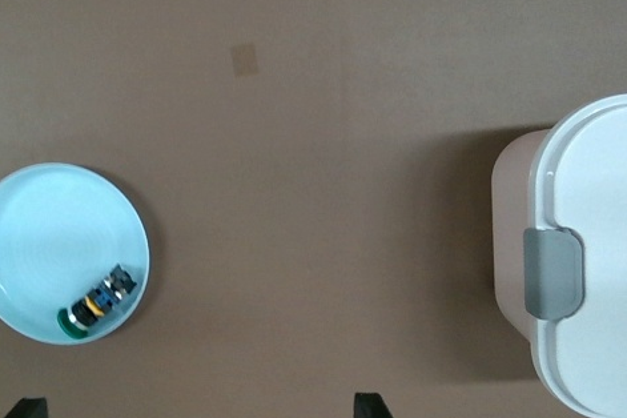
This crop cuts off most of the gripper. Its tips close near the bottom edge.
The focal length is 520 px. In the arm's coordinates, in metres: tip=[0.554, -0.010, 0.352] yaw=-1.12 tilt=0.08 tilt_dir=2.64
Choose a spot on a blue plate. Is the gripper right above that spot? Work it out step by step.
Blue plate: at (53, 226)
Where the gripper would land: (250, 222)
Offset right in the image ≈ -0.203 m
Offset up in the image ≈ -0.002 m
Image right, in the arm's axes = (cos(yaw), sin(yaw)) = (cos(-1.12), sin(-1.12)) = (0.436, -0.900)
Image up, in the arm's axes = (-sin(yaw), cos(yaw)) = (0.900, 0.436)
Move = offset right * image right + offset up * image up = -0.203 * (0.436, -0.900) + (-0.002) * (0.900, 0.436) = (-0.090, 0.182) m
Goal = tip + move = (0.554, -0.010) + (-0.090, 0.182) = (0.464, 0.172) m
Distance to move = sqrt((-0.090)^2 + 0.182^2) = 0.203 m
Lined up (within 0.02 m)? 0.203 >= 0.02, so no
